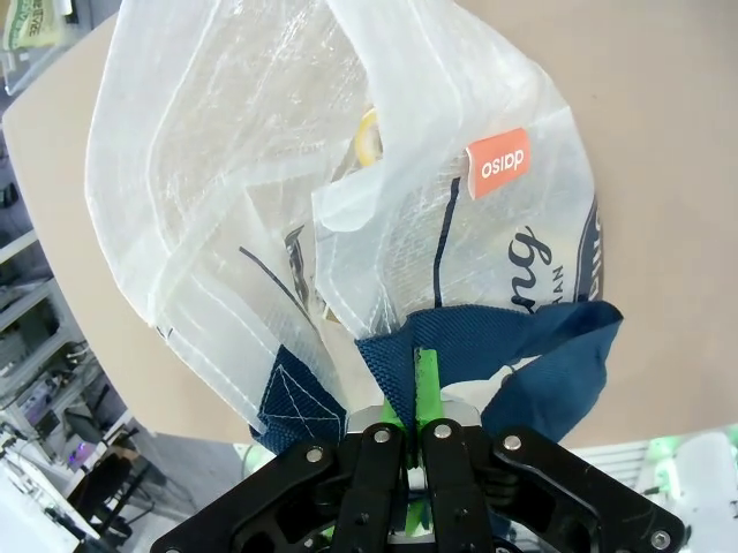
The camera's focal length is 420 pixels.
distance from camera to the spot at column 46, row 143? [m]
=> 0.417 m.
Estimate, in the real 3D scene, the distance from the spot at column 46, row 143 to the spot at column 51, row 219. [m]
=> 0.114 m.
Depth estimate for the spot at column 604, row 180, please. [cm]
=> 30.5 cm.
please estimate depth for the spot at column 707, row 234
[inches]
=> 11.7 in.
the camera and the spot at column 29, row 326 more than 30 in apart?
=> Yes.
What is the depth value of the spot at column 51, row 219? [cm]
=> 47.5 cm.
